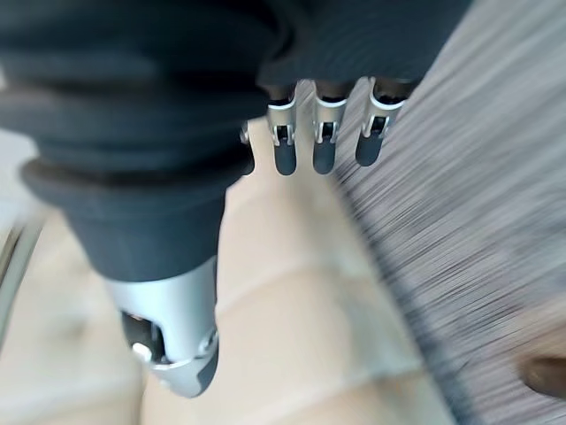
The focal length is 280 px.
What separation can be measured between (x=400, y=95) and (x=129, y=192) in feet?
0.389

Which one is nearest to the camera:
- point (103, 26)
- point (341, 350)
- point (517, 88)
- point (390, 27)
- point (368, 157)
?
point (103, 26)

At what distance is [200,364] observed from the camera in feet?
0.262

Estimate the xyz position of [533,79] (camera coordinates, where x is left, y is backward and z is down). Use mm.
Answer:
(-569, -602, -320)

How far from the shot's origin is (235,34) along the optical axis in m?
0.047

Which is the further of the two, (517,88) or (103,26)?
(517,88)

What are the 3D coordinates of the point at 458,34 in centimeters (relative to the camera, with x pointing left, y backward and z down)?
(-49.8, -74.4, -51.2)

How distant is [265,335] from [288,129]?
37.2cm

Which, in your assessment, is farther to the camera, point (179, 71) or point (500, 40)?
point (500, 40)

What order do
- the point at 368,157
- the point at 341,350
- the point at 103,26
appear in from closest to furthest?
the point at 103,26 < the point at 368,157 < the point at 341,350

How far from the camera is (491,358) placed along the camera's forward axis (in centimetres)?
54.1

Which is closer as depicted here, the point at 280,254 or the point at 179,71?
the point at 179,71

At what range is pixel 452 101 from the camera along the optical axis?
28.20 inches

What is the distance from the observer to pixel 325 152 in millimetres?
178

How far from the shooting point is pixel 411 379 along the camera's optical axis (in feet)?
1.730

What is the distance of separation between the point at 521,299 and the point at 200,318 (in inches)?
26.96

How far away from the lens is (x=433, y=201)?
0.690 meters

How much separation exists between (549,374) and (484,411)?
0.132 meters

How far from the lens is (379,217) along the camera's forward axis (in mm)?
776

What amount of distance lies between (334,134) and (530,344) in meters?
0.614

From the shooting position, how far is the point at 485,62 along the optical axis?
679 mm

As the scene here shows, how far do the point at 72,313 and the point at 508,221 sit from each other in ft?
3.640

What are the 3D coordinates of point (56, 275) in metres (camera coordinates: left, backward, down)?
(0.660, -0.862, 0.151)
